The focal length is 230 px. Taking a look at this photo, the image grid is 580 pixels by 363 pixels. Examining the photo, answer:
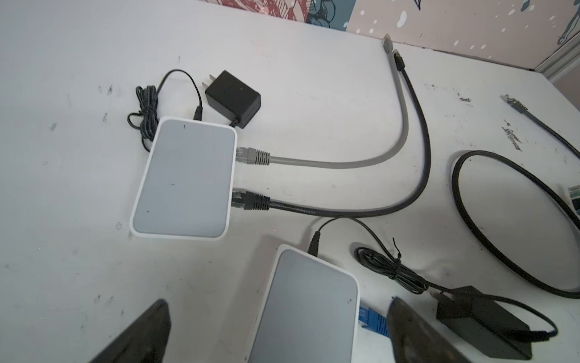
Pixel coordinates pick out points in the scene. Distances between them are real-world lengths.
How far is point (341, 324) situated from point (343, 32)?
1.475ft

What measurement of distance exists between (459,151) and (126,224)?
416 millimetres

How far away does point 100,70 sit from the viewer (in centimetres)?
24.1

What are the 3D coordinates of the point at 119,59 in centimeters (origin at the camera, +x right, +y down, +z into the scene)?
(-20.0, -13.3, 25.6)

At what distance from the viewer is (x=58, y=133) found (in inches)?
7.68

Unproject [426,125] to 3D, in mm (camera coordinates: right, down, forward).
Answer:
(203, -78, 357)

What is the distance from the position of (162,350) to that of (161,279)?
9.1 centimetres

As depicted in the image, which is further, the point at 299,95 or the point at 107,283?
the point at 299,95

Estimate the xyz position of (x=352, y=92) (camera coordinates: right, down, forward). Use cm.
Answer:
(9.3, -12.5, 34.8)

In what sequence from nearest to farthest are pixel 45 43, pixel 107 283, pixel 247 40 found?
pixel 107 283 < pixel 45 43 < pixel 247 40

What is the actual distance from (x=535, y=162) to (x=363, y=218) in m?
0.349

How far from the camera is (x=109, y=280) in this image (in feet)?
0.514

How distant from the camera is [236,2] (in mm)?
408

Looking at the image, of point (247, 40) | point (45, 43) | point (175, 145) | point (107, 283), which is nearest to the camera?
point (107, 283)

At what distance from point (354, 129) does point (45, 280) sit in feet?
1.050

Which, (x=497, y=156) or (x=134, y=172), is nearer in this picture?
(x=134, y=172)

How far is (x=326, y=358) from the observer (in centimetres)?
15.4

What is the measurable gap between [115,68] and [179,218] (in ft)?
0.666

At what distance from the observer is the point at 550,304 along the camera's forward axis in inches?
10.08

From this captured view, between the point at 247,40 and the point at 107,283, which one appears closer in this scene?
the point at 107,283

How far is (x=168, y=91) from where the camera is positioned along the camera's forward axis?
25.3 centimetres

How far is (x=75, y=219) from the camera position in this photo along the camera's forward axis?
0.168m

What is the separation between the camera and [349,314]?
171 mm
